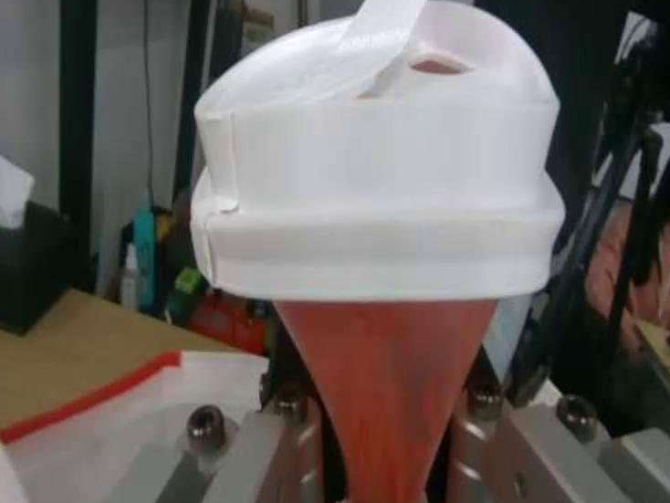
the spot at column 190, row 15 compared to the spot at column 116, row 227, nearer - the spot at column 116, row 227
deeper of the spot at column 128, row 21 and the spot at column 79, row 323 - the spot at column 128, row 21
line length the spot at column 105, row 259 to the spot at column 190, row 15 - 64 centimetres
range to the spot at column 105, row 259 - 116 centimetres
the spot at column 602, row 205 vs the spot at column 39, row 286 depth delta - 29 centimetres
